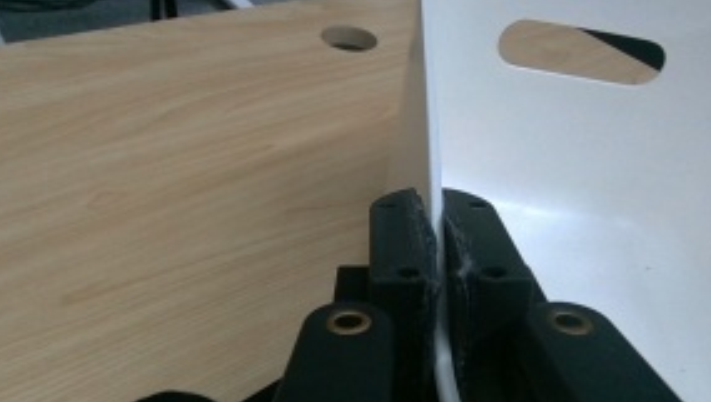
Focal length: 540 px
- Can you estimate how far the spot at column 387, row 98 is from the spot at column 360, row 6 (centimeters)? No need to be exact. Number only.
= 17
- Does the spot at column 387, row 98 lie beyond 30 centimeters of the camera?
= yes
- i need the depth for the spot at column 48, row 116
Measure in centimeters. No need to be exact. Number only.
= 34
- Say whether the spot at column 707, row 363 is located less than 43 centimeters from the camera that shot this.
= yes
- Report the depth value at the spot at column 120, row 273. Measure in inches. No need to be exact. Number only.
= 10
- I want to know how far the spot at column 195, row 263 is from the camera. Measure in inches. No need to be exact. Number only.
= 11
